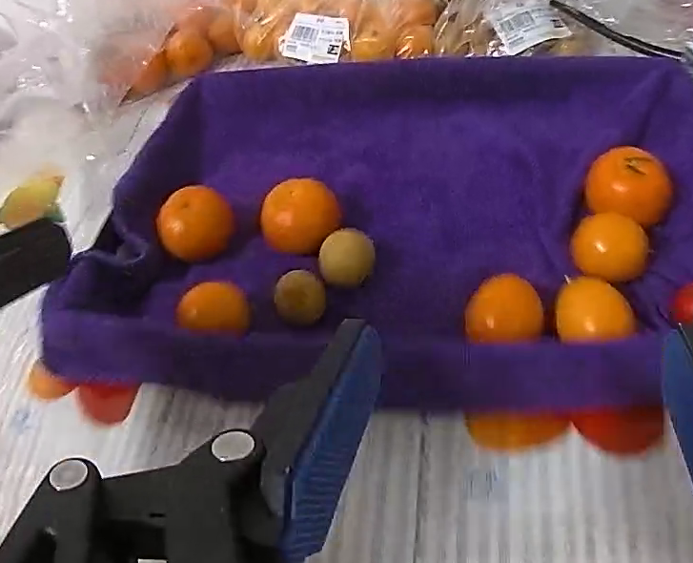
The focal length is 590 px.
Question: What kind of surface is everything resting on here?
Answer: It all sits on a pale, whitish surface with a wood-plank look.

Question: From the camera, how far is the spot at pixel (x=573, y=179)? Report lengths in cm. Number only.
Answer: 28.5

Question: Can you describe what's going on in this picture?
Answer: A black gripper with blue pads reaches toward a tray-like area covered in purple cloth, where orange fruits and two small brownish ones are scattered. Behind it are clear plastic bags holding more fruit, some with white labels. A few blurry red and orange objects peek out along the near edge.

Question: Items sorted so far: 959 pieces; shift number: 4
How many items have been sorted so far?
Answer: 959 pieces

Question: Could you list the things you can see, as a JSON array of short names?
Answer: ["purple cloth-lined tray", "orange round fruits", "small brownish round fruits", "clear plastic bags of fruit", "white labels", "black and blue gripper", "black cable", "red and orange round objects"]

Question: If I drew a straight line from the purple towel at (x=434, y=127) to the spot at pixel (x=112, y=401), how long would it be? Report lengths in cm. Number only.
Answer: 24.5

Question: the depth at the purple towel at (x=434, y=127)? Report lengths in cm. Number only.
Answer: 34.9

